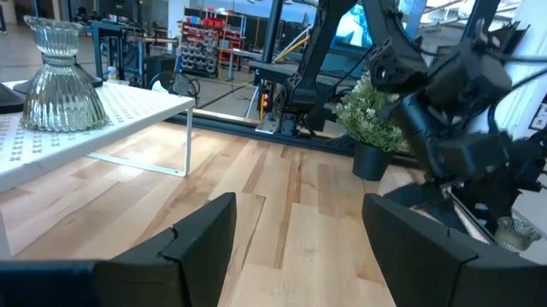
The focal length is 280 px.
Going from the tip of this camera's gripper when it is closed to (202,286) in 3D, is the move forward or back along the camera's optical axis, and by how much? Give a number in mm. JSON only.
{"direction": "back", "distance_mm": 38}

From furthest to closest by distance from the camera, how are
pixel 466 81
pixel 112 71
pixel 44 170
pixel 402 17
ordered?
pixel 112 71 > pixel 402 17 > pixel 466 81 > pixel 44 170

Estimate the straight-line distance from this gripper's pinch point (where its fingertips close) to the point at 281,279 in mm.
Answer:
225

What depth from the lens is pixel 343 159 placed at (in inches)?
27.81

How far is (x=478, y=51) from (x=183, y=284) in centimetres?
39.3

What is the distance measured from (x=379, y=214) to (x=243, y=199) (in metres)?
0.368

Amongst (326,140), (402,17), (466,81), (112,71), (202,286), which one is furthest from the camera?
(112,71)

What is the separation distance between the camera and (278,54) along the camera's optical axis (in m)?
1.294

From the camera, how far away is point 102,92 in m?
0.394

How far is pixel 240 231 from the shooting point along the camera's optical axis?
0.368 m

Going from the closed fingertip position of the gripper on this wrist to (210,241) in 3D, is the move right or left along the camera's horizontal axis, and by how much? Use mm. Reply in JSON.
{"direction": "left", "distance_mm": 28}

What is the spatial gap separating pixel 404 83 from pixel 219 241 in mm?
385

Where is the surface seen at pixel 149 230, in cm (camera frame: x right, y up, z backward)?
(-15.4, -9.1, -33.7)

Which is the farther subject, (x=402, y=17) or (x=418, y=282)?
(x=402, y=17)

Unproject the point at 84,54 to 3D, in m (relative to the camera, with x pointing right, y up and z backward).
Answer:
(-2.520, 1.346, -3.597)

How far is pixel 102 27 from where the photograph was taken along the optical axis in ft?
10.891

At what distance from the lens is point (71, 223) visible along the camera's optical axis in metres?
0.328

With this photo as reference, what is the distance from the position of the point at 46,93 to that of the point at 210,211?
0.839 ft

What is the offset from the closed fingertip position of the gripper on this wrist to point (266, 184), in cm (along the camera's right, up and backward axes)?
(-2.8, -3.3, -40.2)

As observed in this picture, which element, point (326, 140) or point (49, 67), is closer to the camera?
point (49, 67)

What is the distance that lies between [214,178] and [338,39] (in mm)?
816

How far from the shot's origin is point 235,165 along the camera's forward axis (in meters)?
0.568

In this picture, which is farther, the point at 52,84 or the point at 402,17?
the point at 402,17

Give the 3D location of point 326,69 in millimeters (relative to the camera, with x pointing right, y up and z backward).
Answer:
(223, 388, -1231)

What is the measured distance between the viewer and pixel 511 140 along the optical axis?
0.293 meters

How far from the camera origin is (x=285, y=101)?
0.682 meters

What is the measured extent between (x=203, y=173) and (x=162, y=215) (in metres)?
0.151
